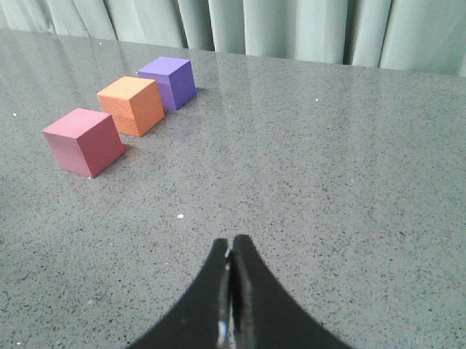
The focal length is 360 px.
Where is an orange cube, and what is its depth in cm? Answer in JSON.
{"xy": [132, 98], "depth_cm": 48.0}
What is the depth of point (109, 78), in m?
0.698
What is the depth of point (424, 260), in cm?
30.1
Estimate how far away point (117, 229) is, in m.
0.371
